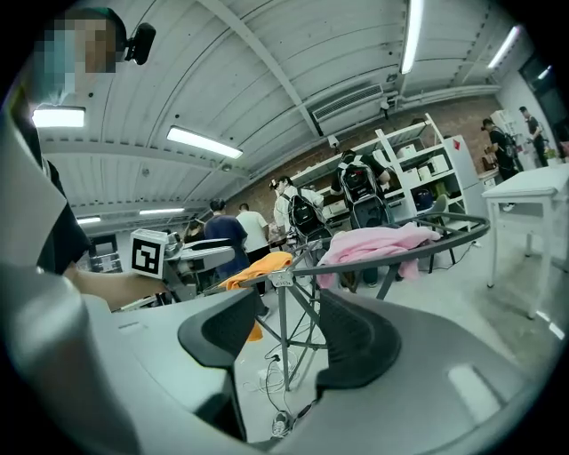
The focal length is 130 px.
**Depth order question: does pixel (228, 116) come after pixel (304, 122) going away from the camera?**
no

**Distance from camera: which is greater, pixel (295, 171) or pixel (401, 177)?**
pixel (295, 171)

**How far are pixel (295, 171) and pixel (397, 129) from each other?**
roughly 2.35 metres

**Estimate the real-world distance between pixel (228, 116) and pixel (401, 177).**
roughly 2.67 metres

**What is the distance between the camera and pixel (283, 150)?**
roughly 2.99 metres

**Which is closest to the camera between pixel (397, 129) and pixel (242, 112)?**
pixel (242, 112)

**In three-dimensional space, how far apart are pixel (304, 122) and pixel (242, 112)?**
roughly 1.23 metres

